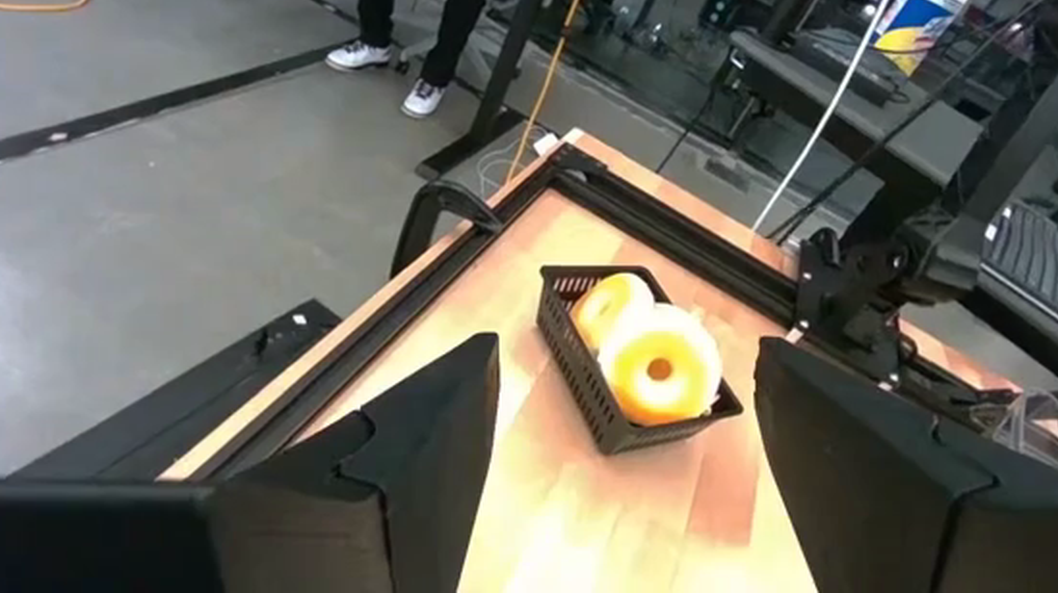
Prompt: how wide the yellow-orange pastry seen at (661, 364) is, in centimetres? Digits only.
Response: 8.0

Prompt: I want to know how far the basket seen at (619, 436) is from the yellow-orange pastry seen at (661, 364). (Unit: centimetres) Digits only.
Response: 5.7

